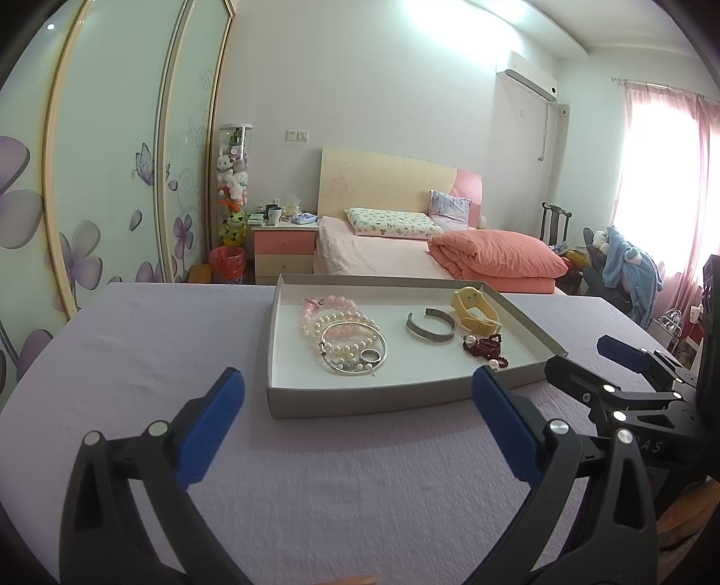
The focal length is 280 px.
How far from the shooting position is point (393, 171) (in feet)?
6.853

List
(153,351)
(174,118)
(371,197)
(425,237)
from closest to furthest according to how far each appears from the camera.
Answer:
(153,351) < (174,118) < (425,237) < (371,197)

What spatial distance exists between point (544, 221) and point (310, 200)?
2240 mm

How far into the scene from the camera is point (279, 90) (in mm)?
1645

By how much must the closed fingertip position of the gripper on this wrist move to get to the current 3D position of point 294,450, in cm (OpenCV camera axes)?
(-4.6, 7.9, 4.4)

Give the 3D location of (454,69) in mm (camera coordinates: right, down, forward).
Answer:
(882, -2065, 1797)

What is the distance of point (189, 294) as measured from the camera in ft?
1.131

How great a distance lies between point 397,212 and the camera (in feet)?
6.993

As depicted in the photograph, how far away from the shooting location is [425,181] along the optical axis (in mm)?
2179

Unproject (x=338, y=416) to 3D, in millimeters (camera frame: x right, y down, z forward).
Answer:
(-16, 100, 209)

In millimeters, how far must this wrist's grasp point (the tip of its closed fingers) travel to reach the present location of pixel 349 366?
135

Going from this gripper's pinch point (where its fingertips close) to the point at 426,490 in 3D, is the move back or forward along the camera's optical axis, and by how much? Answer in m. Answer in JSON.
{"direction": "forward", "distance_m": 0.022}

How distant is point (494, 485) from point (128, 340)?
39.0 cm

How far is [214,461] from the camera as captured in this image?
150mm

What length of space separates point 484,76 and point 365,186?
1745 mm

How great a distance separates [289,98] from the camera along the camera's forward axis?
1697 mm

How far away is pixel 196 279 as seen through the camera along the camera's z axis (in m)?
1.482

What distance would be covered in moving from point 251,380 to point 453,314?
0.936 ft

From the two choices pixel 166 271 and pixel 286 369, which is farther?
pixel 166 271

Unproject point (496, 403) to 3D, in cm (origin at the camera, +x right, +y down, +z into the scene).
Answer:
(4.9, 4.0, 8.5)

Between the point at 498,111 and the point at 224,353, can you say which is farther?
the point at 498,111

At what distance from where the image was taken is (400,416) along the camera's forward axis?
216 mm

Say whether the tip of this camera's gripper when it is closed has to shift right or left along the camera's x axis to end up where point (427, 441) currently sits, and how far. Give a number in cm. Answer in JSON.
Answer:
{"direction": "right", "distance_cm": 5.5}

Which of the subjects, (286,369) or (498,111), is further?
(498,111)

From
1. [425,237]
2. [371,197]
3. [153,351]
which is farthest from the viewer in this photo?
[371,197]

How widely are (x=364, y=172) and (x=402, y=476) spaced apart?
2172mm

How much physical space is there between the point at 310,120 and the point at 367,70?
0.655m
